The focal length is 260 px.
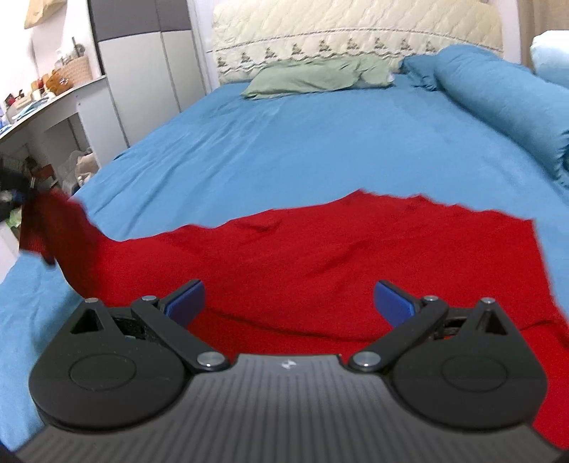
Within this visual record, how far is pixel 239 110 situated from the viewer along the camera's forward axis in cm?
96.0

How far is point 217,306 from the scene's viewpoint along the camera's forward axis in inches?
10.08

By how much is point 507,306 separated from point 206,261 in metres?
0.35

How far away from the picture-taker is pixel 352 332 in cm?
21.1

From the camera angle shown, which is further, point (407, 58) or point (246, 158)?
point (407, 58)

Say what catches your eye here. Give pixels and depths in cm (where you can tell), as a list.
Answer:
- blue bed sheet (284,142): 62.6 cm
- green pillow (313,76): 98.4 cm
- cluttered white desk (53,103)
- cream headboard (355,32): 107.6 cm
- wardrobe (142,71): 95.0 cm
- rolled blue duvet (498,99): 45.9 cm

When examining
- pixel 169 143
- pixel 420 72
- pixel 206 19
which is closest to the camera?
pixel 169 143

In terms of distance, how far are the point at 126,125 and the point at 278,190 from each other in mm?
880

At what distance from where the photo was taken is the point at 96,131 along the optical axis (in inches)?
29.12

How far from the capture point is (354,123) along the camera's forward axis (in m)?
0.69

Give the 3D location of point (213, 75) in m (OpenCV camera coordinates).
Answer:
(-0.466, -0.919, 1.410)

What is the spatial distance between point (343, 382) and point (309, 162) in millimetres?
494

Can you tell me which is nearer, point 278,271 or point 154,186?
point 278,271

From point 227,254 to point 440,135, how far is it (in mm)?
590

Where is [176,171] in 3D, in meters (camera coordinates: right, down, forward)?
(-0.266, -0.126, 0.581)

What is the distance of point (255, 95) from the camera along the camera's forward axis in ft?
3.50

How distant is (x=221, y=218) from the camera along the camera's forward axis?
39.8cm

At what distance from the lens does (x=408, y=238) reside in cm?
30.3
